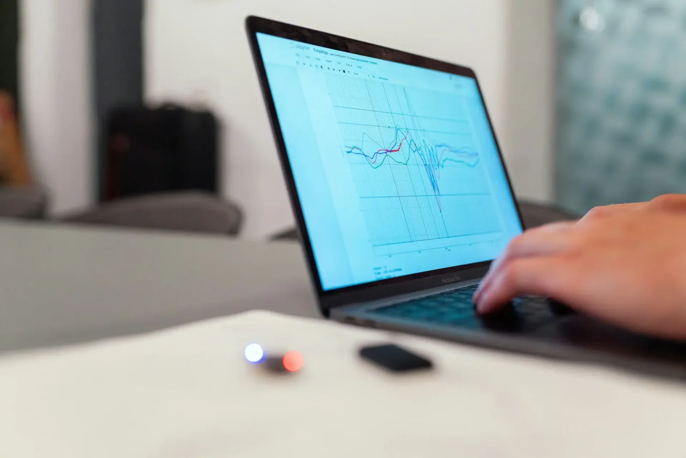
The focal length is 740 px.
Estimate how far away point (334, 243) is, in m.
0.579
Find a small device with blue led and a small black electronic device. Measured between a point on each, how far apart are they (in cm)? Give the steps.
Small device with blue led: at (274, 360), depth ≈ 43.5 cm
Small black electronic device: at (394, 358), depth ≈ 43.0 cm
Difference in the image plane ≈ 7.1 cm
Depth difference = 43.5 − 43.0 = 0.5 cm
Straight-line distance = √(difference in the image plane² + depth difference²) = √(7.1² + 0.5²) = 7.1 cm
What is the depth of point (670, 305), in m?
0.440
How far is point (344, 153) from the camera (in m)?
0.606
